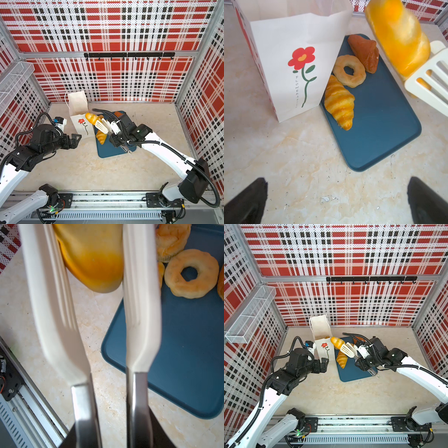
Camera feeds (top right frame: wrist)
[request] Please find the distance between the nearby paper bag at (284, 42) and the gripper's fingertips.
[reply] About 14.0 cm
